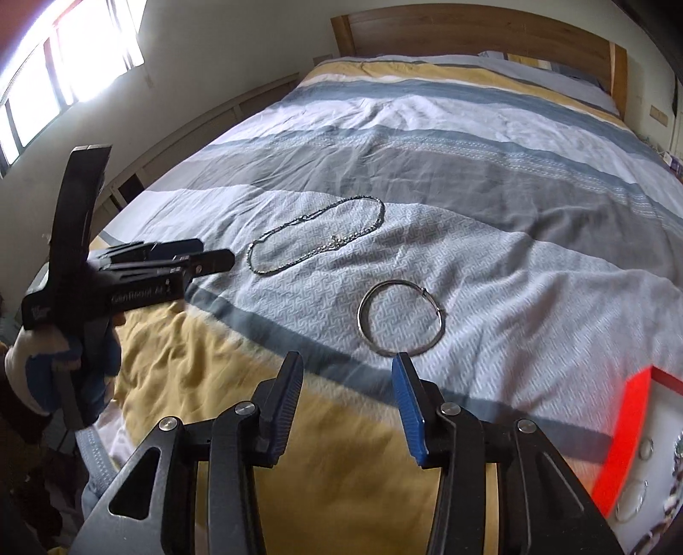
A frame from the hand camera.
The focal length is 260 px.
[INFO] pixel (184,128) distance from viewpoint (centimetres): 106.9
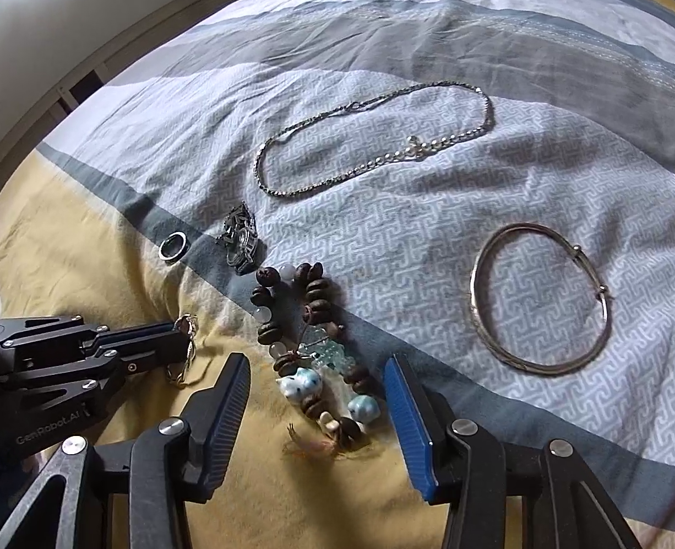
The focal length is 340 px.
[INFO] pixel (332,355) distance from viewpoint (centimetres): 13.1
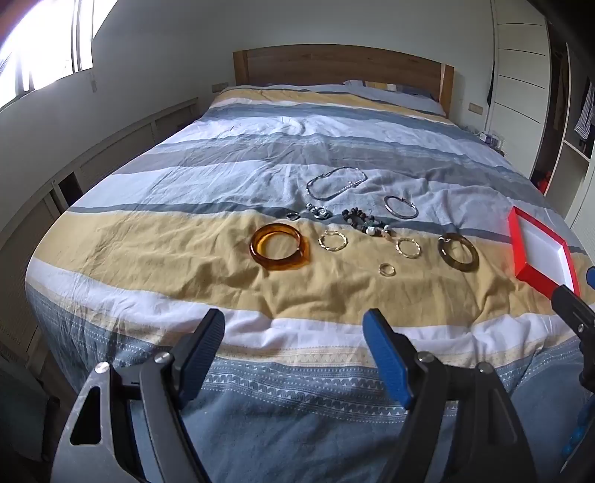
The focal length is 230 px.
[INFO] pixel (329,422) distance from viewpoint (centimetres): 14.3
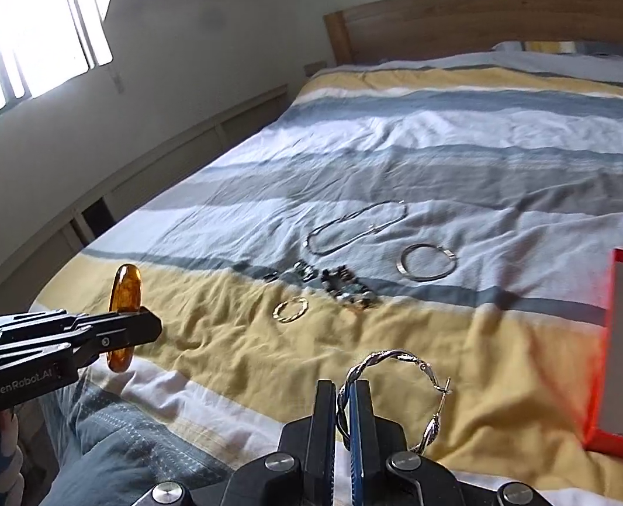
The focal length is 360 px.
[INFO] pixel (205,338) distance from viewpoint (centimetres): 41.7
